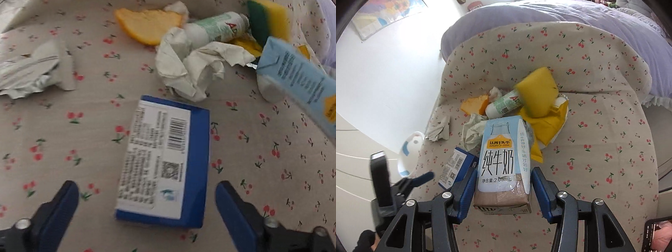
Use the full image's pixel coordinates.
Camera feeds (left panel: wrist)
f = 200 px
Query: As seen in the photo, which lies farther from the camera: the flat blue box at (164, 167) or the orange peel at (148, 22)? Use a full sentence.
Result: Of the flat blue box at (164, 167) and the orange peel at (148, 22), the one farther from the camera is the orange peel.
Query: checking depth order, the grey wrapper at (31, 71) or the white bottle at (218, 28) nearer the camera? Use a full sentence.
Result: In this photo, of the grey wrapper at (31, 71) and the white bottle at (218, 28), the one closer to the camera is the grey wrapper.
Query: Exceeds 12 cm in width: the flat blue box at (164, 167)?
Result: No
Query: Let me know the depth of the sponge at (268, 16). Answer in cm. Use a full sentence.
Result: Along the camera's viewing axis, the sponge at (268, 16) is 16.0 cm out.
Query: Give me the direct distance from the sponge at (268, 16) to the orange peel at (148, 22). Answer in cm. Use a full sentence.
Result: The Euclidean distance from the sponge at (268, 16) to the orange peel at (148, 22) measures 13.9 cm.
